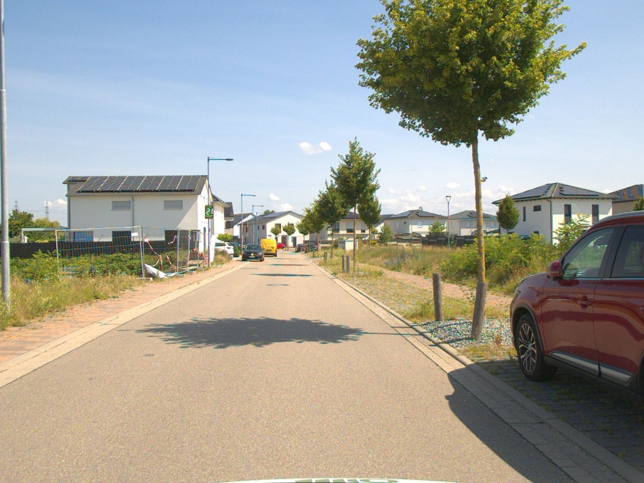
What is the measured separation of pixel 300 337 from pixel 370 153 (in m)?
22.1

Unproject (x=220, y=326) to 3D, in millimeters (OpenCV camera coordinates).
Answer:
(-1774, 1414, 11364)

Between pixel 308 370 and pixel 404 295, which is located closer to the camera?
pixel 308 370

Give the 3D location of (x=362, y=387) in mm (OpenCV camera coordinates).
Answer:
(415, 1437, 6722)

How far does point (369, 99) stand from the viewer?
445 inches

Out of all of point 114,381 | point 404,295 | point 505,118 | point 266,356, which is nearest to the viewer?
point 114,381

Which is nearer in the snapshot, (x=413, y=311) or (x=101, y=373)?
(x=101, y=373)

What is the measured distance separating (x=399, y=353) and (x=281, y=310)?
568 centimetres

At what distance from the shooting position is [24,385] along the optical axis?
6760 millimetres

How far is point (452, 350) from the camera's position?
351 inches

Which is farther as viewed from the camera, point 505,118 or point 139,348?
point 505,118

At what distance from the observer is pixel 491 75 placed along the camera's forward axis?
9681 millimetres

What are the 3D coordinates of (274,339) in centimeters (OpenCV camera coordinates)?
(-73, 143, 997)

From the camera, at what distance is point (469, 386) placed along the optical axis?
22.6 ft

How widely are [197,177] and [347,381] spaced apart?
181ft

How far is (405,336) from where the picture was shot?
33.8ft

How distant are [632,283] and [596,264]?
2.13 feet

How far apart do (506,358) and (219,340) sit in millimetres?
4184

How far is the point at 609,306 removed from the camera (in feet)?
17.4

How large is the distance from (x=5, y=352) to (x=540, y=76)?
831 cm

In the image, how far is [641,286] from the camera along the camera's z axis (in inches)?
192

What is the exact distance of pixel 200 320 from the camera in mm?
12243

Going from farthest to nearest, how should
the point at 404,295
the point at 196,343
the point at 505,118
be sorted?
the point at 404,295, the point at 505,118, the point at 196,343
